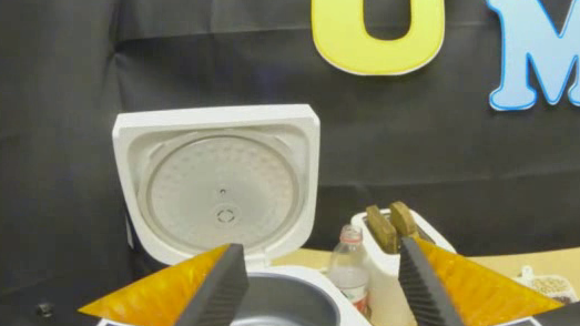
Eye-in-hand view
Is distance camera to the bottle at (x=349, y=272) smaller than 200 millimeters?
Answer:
no
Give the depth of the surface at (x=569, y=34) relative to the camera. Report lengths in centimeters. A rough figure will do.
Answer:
About 59 centimeters from the camera.
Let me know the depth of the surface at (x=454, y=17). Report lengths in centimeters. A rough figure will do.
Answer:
68 centimeters or so.
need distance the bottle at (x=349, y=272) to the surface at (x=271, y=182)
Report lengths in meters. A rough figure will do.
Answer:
About 0.21 meters.
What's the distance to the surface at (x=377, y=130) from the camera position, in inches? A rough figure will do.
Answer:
It's about 31 inches away.
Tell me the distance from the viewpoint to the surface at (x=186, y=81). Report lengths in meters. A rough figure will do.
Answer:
The camera is 0.88 meters from the surface at (x=186, y=81).
